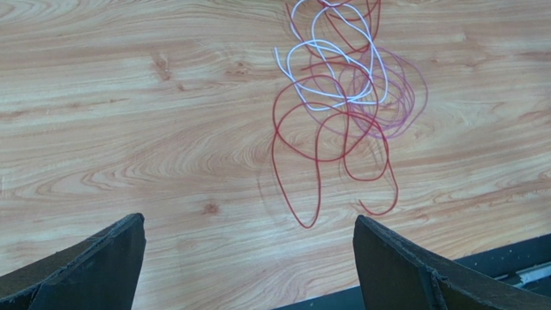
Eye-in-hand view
Report the depth value at the surface at 139,89. Use centimeters.
Approximately 42 centimetres
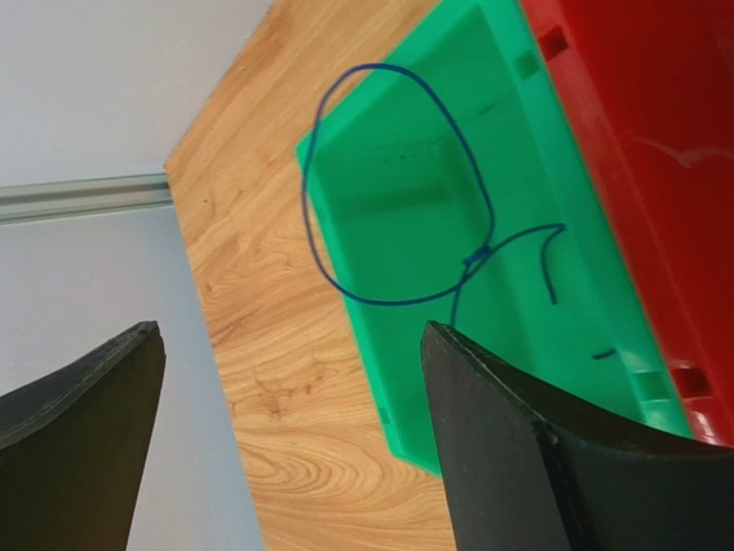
Report the depth value at the surface at 310,166. Use centimeters.
Approximately 24 centimetres
